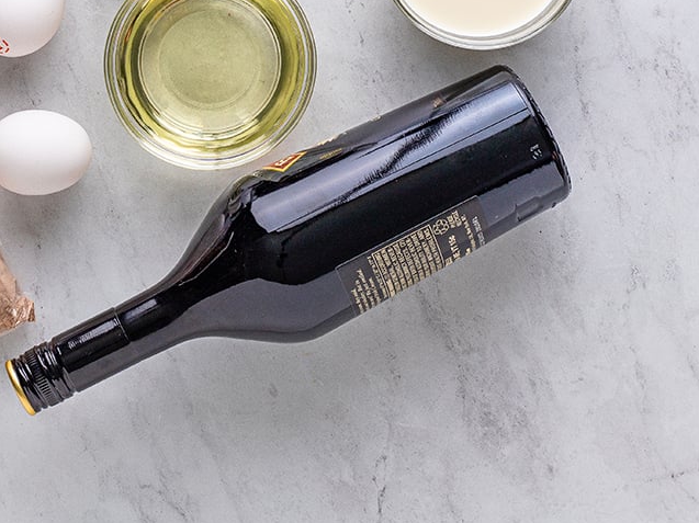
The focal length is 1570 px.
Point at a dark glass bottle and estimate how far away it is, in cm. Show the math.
Pixel: (330, 232)
Endpoints: (18, 390), (543, 126)
Size in the image = sqrt((543 - 18)^2 + (390 - 126)^2) = 588 px
Real size ≈ 28.5 cm
Depth = focal length * real size / size in the image = 1570 * 28.5 / 588 = 76.1 cm
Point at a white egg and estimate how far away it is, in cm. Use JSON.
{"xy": [36, 152], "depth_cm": 79.7}
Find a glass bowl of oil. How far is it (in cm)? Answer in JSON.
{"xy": [209, 65], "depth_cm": 82.7}
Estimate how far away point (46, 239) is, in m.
0.85
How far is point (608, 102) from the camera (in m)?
0.85
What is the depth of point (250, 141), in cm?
81.7
